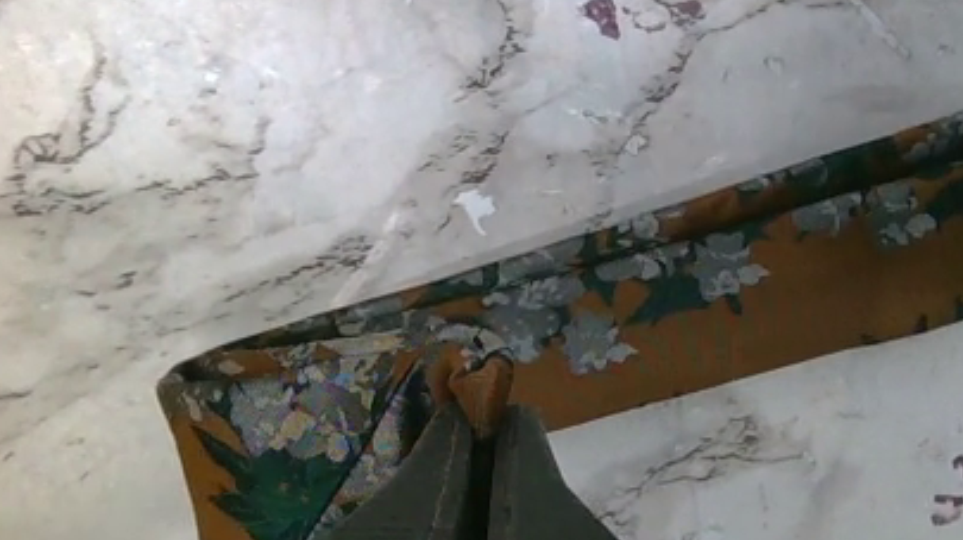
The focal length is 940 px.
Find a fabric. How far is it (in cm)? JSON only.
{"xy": [914, 231], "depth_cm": 18.8}
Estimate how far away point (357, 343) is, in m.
0.15
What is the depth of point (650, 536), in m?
0.21
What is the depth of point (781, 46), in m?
0.19
